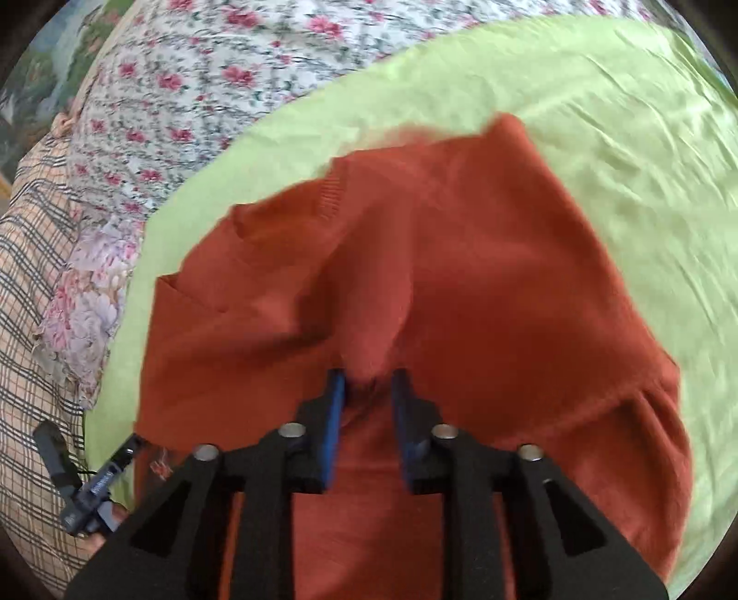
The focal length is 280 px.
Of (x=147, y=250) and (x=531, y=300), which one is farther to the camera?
(x=147, y=250)

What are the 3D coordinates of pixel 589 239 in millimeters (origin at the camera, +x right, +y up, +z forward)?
(107, 32, 103)

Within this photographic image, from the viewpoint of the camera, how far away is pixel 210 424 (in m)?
0.174

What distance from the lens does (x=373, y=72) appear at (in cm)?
27.9

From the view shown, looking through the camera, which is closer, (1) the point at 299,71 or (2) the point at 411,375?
(2) the point at 411,375

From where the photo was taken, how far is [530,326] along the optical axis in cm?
11.0

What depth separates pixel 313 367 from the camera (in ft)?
0.524

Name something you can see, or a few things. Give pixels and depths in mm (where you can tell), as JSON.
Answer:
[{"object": "floral bedcover", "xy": [193, 78]}, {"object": "plaid cloth", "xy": [28, 286]}, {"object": "sweater", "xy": [414, 276], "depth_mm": 151}]

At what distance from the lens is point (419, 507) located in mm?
111

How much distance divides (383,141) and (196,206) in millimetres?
314

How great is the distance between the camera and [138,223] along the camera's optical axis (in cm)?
49.3

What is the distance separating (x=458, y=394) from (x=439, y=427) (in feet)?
0.145

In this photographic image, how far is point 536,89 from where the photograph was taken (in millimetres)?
170

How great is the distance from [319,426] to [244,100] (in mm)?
460

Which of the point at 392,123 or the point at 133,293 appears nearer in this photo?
the point at 392,123

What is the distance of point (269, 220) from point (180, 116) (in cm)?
30.4

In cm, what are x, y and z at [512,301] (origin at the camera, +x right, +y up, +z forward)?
(6.8, 0.3, 12.0)

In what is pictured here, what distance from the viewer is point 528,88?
0.174m
